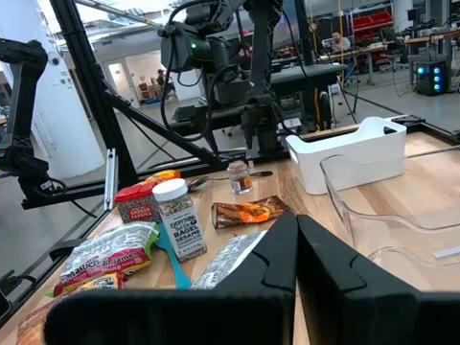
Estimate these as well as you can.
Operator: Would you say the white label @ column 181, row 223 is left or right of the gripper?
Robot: My answer: left.
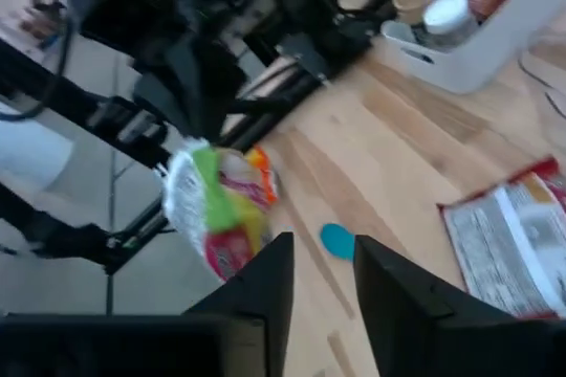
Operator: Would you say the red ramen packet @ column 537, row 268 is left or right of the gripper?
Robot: My answer: right.
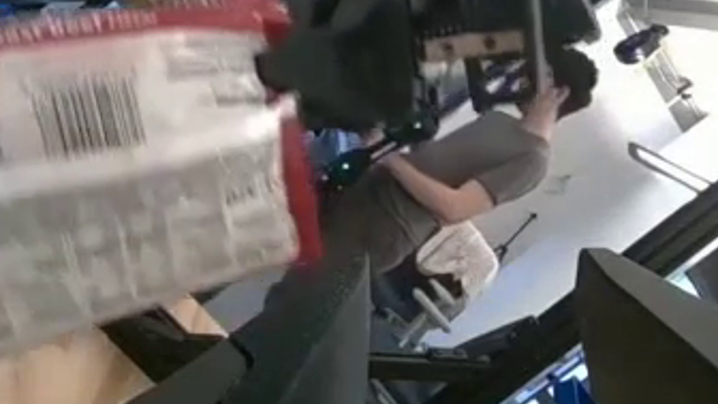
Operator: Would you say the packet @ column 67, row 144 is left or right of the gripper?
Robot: My answer: left.
